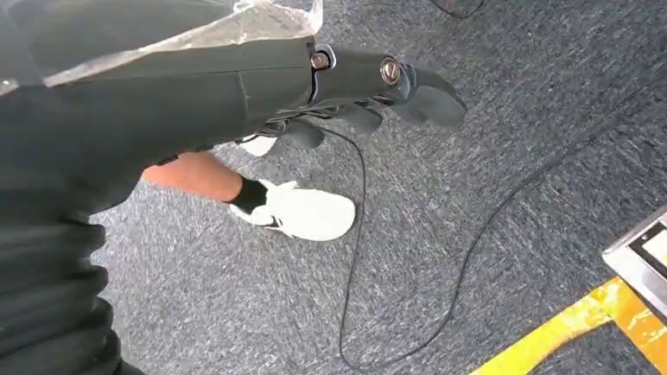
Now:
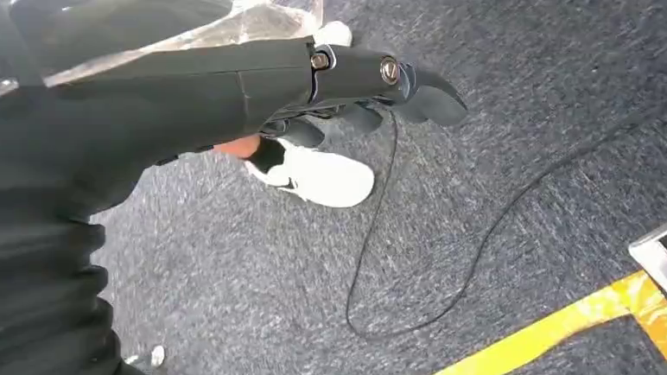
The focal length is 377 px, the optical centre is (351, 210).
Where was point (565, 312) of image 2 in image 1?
[550, 324]
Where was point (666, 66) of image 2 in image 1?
[614, 81]
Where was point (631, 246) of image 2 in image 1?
[604, 254]
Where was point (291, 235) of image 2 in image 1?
[280, 272]
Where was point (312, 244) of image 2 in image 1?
[301, 280]
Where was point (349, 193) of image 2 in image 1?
[332, 225]
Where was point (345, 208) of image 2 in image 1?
[330, 241]
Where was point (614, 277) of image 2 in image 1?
[592, 285]
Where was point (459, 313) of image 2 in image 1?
[448, 335]
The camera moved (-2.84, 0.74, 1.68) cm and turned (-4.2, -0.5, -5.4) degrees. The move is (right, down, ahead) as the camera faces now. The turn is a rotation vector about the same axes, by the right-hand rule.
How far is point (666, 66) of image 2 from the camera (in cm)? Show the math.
Same point in image 1: (614, 81)
Lens distortion: small
With the camera's turn undone = (614, 81) rotated by (4.2, 0.5, 5.4) degrees = (639, 75)
Shift in x = 639 - 666 = -27 px
Pixels from centre = 639 - 351 = 288 px
Depth = (focal length * move right - pixels from centre * move ahead) / shift = (377 * (-2.84) - 288 * 1.68) / (-27) = (-1070.68 - 483.84) / (-27) = -1554.52 / (-27) = 57.6 cm
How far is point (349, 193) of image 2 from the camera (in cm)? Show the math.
Same point in image 1: (332, 225)
Lens distortion: small
With the camera's turn undone = (332, 225) rotated by (4.2, 0.5, 5.4) degrees = (335, 196)
Shift in x = 335 - 349 = -14 px
Pixels from centre = 335 - 351 = -16 px
Depth = (focal length * move right - pixels from centre * move ahead) / shift = (377 * (-2.84) - (-16) * 1.68) / (-14) = (-1070.68 - (-26.88)) / (-14) = -1043.8 / (-14) = 74.6 cm
